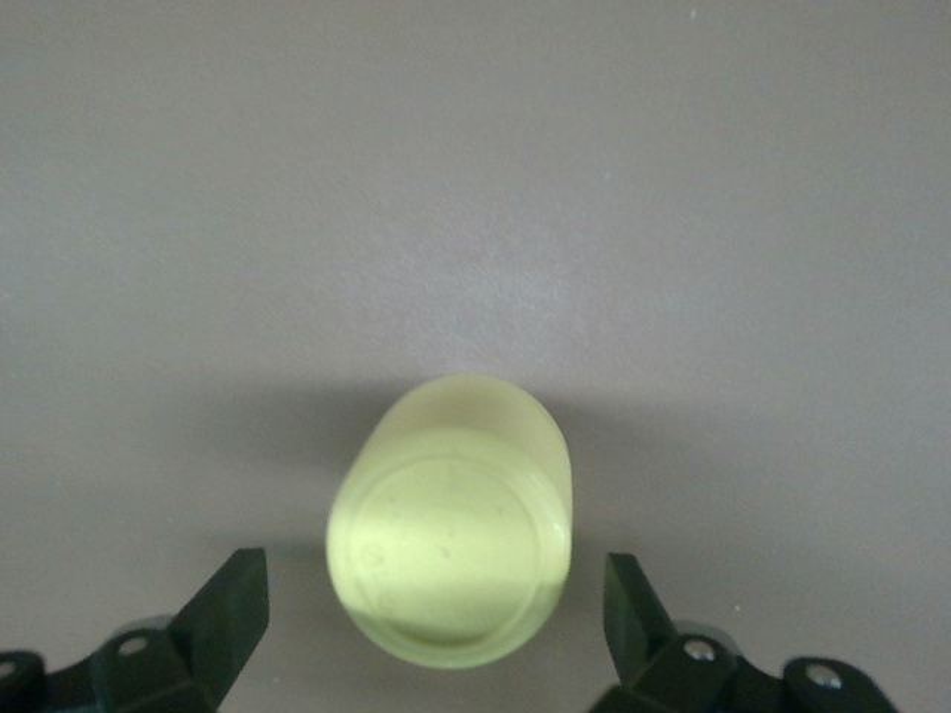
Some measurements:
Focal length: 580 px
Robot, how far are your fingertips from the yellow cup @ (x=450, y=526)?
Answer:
My estimate: 1.6 in.
